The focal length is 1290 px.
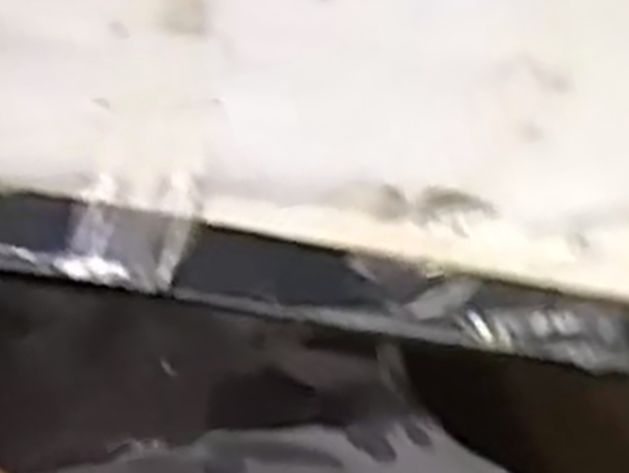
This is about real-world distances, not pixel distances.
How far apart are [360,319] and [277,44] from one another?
0.344ft

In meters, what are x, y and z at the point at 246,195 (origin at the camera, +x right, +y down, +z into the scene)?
(-0.022, -0.013, 0.422)

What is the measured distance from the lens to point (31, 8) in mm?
449

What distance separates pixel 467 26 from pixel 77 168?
14.6 centimetres

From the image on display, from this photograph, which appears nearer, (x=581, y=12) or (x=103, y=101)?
(x=103, y=101)

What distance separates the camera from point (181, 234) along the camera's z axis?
1.357 feet

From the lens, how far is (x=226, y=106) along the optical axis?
437mm

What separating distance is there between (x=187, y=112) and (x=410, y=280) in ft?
0.30

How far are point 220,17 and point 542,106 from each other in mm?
113

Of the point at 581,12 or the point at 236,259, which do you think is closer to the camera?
the point at 236,259

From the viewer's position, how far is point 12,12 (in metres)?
0.45

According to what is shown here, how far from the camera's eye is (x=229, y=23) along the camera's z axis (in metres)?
0.45

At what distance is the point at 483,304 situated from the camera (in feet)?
1.35

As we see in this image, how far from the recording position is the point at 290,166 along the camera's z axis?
426mm

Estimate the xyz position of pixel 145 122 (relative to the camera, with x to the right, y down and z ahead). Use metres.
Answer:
(-0.056, -0.038, 0.428)

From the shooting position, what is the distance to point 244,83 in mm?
440

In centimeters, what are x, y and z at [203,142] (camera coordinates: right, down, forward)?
(-3.6, -3.1, 42.7)

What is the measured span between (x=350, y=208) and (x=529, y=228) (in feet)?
0.18

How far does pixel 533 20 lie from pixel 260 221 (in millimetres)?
126

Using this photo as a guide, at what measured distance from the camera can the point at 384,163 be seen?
1.401 feet
